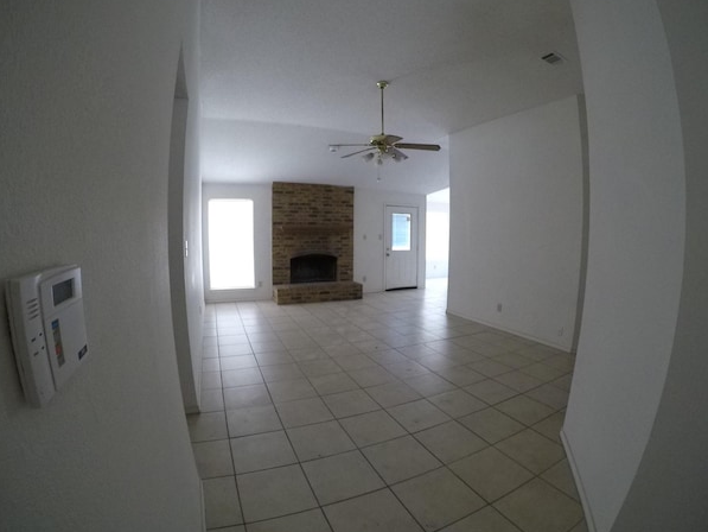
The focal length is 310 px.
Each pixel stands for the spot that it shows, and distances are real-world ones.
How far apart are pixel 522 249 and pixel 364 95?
8.76 ft

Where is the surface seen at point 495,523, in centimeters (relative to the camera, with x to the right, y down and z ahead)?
(65, 119, 144)

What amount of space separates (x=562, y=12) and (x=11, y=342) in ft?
10.5

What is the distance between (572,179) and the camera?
345cm

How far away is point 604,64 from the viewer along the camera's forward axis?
1.49 meters

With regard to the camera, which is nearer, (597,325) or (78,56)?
(78,56)

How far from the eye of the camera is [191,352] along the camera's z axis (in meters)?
2.13

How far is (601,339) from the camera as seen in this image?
154cm

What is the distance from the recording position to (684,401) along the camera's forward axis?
1093 millimetres

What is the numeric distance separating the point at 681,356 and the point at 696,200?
53 cm

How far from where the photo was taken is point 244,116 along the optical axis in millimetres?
4083

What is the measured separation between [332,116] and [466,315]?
137 inches

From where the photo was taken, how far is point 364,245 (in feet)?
23.8

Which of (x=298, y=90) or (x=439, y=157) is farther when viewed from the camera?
(x=439, y=157)

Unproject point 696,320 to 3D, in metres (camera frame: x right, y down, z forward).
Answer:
(1.15, 0.18, 1.07)

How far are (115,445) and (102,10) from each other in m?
0.76

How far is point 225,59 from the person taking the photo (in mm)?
2722

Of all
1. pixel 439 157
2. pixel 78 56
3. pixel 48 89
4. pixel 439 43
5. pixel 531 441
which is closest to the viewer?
pixel 48 89

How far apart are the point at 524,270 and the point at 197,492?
399cm

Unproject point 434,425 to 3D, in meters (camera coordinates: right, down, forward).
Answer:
(0.56, 1.10, 2.15)

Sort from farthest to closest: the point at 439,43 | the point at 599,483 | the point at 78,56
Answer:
the point at 439,43, the point at 599,483, the point at 78,56

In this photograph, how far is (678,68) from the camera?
42.7 inches
